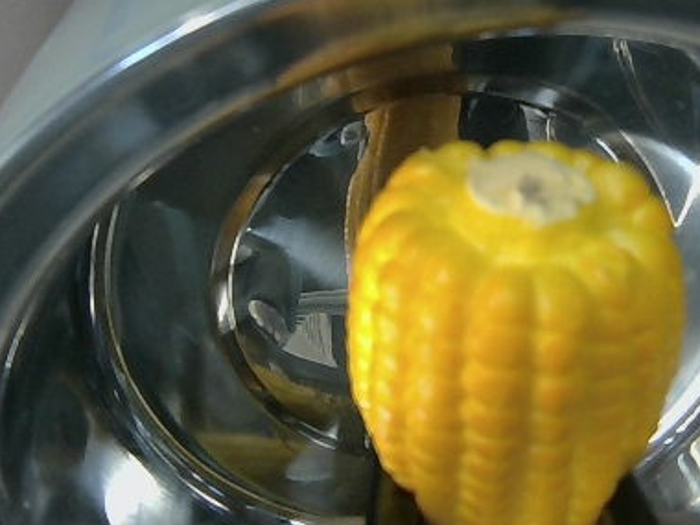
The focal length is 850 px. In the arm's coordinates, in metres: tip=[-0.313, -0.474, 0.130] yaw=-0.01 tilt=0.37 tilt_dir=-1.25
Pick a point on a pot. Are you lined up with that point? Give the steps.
Pot: pixel (17, 282)
Spot straight below the gripper: (415, 171)
Offset right in the picture: about -0.077 m
Offset up in the picture: about 0.047 m, after correcting for the viewing angle (in raw pixels, the point is below the landing spot)
Picture right, in the arm's axes = (cos(yaw), sin(yaw)) = (cos(-0.01), sin(-0.01)) = (1.000, -0.010)
Picture up, in the arm's axes = (-sin(yaw), cos(yaw)) = (0.010, 1.000)
Move = offset right * picture right + offset up * picture up = -0.077 * (1.000, -0.010) + 0.047 * (0.010, 1.000) = (-0.077, 0.048) m
Target = tip + move = (-0.313, -0.474) + (-0.077, 0.048) = (-0.390, -0.426) m
Distance to move = sqrt((-0.077)^2 + 0.048^2) = 0.091 m
Lined up (within 0.02 m)? 0.091 >= 0.02, so no
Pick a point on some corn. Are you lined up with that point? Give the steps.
Corn: pixel (516, 317)
Spot straight below the gripper: (415, 171)
Offset right in the picture: about -0.005 m, after correcting for the viewing angle (in raw pixels, the point is right of the landing spot)
Offset up in the picture: about 0.059 m, after correcting for the viewing angle (in raw pixels, the point is below the landing spot)
Picture right, in the arm's axes = (cos(yaw), sin(yaw)) = (cos(-0.01), sin(-0.01)) = (1.000, -0.010)
Picture up, in the arm's axes = (-sin(yaw), cos(yaw)) = (0.010, 1.000)
Move = offset right * picture right + offset up * picture up = -0.005 * (1.000, -0.010) + 0.059 * (0.010, 1.000) = (-0.004, 0.059) m
Target = tip + move = (-0.313, -0.474) + (-0.004, 0.059) = (-0.317, -0.415) m
Distance to move = sqrt((-0.004)^2 + 0.059^2) = 0.059 m
Lined up (within 0.02 m)? 0.059 >= 0.02, so no
